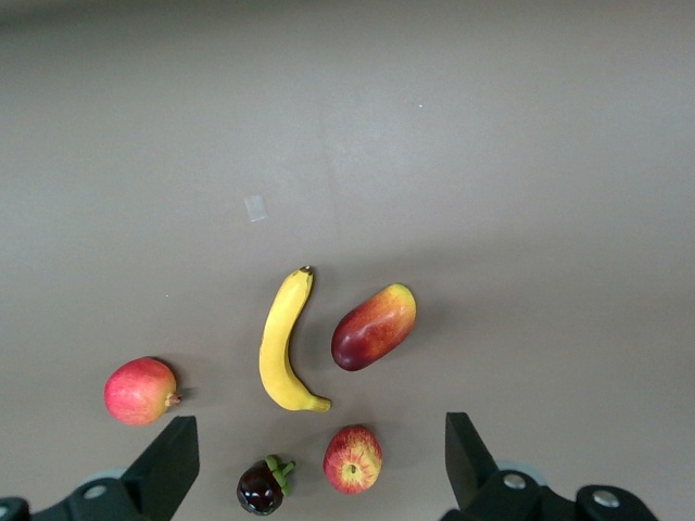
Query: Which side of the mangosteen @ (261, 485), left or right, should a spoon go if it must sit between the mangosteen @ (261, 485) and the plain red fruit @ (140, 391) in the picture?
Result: left
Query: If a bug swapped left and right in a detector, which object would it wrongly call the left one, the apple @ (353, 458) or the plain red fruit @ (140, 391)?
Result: the apple
